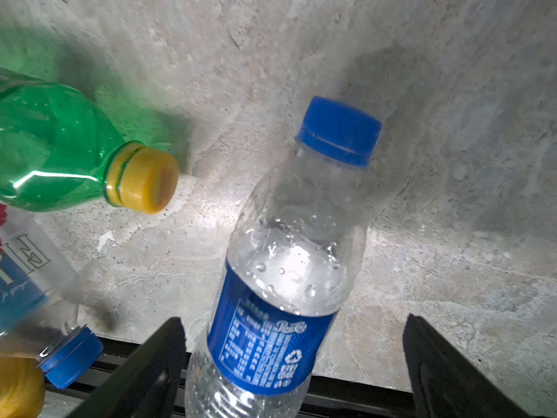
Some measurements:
If the end effector travels 90 millimeters straight along where it's pointed, does it stop short of the green bottle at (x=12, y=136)? Answer yes or no.

No.

How much left-right adjustment before the fingers are lined up with the green bottle?

Left 116 millimeters.

